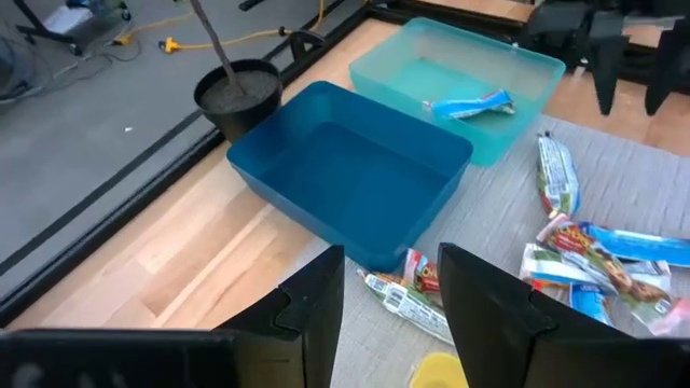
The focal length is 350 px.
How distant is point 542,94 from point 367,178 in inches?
10.46

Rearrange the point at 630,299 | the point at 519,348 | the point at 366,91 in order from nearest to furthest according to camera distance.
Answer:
the point at 519,348 < the point at 630,299 < the point at 366,91

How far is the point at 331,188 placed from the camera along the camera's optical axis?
0.475 m

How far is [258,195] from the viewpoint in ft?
1.581

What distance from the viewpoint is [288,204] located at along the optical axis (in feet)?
1.333

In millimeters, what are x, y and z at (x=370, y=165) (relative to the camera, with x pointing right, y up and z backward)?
(31, 45, -491)

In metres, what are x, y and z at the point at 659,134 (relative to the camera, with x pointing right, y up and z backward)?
(0.423, 0.086, -0.469)

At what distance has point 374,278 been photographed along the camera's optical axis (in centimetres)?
35.6

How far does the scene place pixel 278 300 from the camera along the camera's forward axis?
69 millimetres

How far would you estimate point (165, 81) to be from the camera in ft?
7.819

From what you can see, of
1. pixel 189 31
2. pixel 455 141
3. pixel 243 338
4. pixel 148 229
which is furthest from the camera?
pixel 189 31

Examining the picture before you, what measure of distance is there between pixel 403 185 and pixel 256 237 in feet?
0.665

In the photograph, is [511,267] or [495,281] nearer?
[495,281]

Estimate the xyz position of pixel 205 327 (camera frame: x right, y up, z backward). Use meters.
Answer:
(-0.156, -0.142, -0.380)

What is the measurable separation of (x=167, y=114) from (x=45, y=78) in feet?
4.212

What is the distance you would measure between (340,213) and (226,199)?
163 millimetres

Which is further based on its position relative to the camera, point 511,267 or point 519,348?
point 511,267

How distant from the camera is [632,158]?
0.449 m

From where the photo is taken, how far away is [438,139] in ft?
1.421

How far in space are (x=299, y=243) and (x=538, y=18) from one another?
1.095 feet

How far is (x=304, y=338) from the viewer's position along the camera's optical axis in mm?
60

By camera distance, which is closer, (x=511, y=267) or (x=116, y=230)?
(x=511, y=267)

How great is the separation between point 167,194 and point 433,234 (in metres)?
0.376
